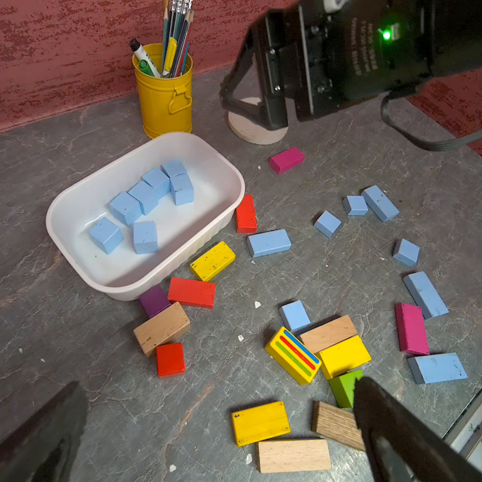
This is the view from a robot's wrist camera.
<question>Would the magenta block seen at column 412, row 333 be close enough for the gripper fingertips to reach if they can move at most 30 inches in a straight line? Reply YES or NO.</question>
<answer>YES</answer>
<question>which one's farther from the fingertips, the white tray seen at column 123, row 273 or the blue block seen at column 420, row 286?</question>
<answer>The blue block</answer>
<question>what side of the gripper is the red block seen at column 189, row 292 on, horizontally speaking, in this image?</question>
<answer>Left</answer>
